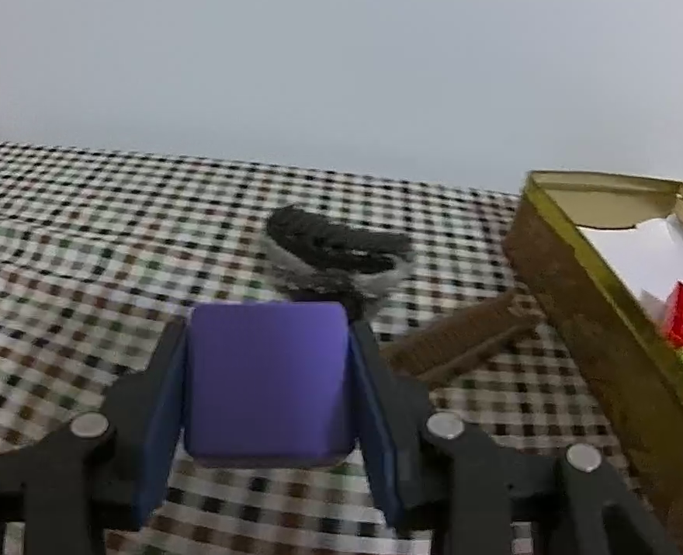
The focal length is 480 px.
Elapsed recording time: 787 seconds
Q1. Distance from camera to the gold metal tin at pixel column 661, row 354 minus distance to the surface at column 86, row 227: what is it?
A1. Roughly -0.085 meters

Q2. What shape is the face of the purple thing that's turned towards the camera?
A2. A square with rounded corners

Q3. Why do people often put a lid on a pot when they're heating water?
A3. A lid keeps heat and steam in, so the water boils sooner.

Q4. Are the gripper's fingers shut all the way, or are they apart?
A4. The fingers are apart, partly open around the block they are holding.

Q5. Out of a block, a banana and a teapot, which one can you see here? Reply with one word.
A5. Block

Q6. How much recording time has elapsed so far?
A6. 787 seconds

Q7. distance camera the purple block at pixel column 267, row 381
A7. Roughly 0.104 meters

